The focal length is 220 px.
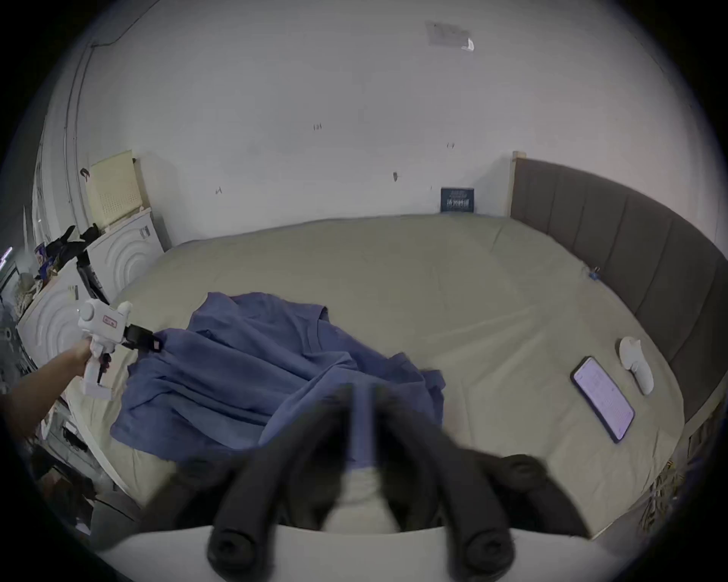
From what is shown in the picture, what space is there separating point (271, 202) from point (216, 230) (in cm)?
45.5

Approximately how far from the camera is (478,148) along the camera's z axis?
2.574ft

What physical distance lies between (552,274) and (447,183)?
0.69 m

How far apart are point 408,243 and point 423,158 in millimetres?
520

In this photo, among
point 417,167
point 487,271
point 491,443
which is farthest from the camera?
point 417,167

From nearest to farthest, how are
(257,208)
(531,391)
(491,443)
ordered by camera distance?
(491,443) → (531,391) → (257,208)

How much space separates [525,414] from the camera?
0.20 m

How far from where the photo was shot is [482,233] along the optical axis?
67.6 cm

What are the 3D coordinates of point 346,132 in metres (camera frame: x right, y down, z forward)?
(-0.080, -0.722, 0.806)

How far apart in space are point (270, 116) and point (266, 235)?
0.61 m

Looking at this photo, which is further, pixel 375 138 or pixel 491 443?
pixel 375 138

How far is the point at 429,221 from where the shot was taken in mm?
832

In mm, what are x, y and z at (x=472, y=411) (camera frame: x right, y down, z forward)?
(140, 156, 229)

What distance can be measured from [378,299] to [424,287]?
10.8cm

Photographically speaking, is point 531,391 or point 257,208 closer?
point 531,391

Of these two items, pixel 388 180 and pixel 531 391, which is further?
pixel 388 180

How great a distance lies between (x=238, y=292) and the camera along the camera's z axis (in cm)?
50.6

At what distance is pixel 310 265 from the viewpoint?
594mm

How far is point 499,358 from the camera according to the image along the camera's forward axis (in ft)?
0.93

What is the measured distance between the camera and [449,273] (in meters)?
0.49

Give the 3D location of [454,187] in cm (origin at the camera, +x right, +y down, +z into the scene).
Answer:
(44.1, -50.8, 91.7)

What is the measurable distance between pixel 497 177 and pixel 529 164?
0.22 metres

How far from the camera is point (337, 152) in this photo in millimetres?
862
